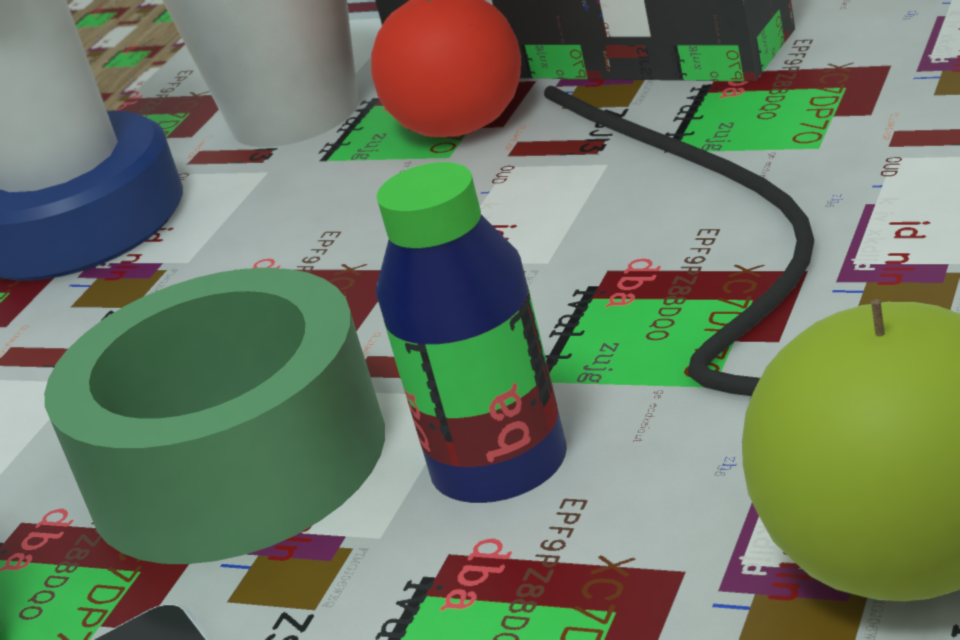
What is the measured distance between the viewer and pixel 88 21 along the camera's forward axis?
11.474 feet

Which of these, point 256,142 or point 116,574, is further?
point 256,142

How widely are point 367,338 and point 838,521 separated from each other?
26.6 centimetres

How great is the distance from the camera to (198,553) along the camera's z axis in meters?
0.601

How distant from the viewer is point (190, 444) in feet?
1.897

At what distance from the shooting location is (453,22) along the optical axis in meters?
0.797

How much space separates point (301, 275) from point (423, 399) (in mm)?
94

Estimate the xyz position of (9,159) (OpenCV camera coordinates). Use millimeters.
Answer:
(-204, -69, 795)

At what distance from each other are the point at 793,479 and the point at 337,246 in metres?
0.328

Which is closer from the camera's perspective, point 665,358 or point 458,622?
point 458,622

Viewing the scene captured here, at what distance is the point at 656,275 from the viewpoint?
0.693 m

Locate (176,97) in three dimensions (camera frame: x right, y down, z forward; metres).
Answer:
(-0.157, -0.115, 0.949)

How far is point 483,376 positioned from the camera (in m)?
0.571

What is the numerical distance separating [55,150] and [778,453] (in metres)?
0.417

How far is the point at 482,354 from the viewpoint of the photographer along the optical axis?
1.861ft

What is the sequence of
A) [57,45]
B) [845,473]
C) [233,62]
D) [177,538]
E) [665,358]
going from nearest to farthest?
[845,473] → [177,538] → [665,358] → [57,45] → [233,62]

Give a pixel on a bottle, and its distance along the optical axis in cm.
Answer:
(465, 339), 56.3 cm

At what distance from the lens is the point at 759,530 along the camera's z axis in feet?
1.818
